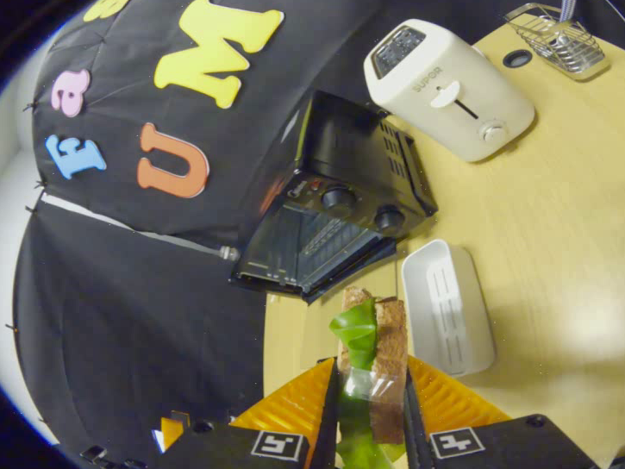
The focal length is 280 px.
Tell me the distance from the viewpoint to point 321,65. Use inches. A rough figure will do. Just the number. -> 22
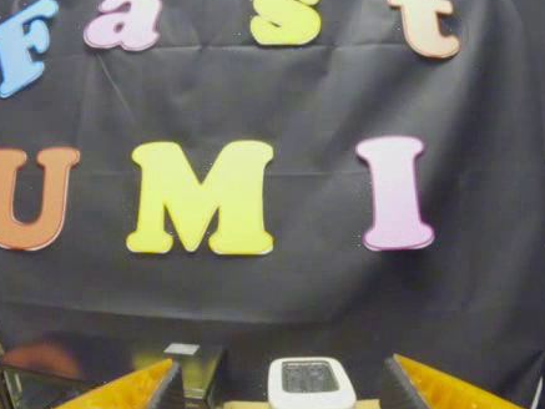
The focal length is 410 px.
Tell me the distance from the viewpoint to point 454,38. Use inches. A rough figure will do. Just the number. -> 38
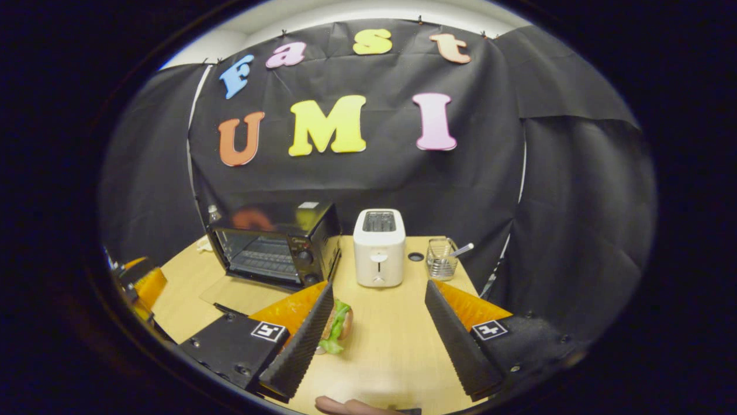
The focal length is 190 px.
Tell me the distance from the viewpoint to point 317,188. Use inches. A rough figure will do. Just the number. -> 32
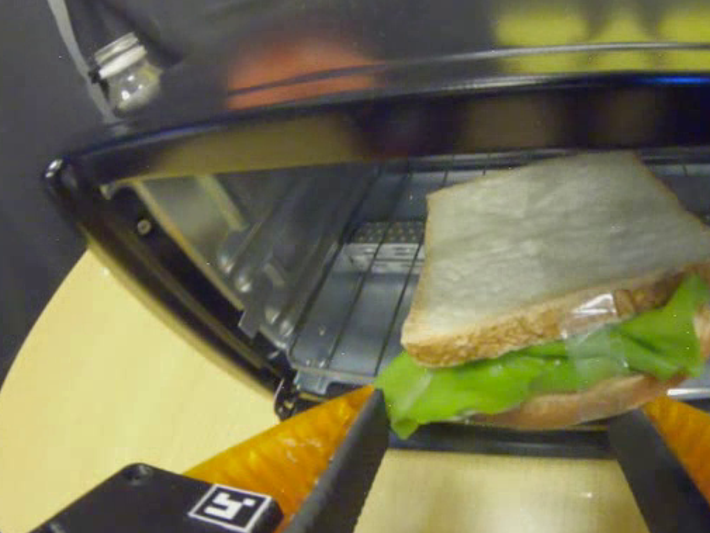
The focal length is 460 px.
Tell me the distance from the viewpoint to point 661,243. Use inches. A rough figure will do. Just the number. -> 4
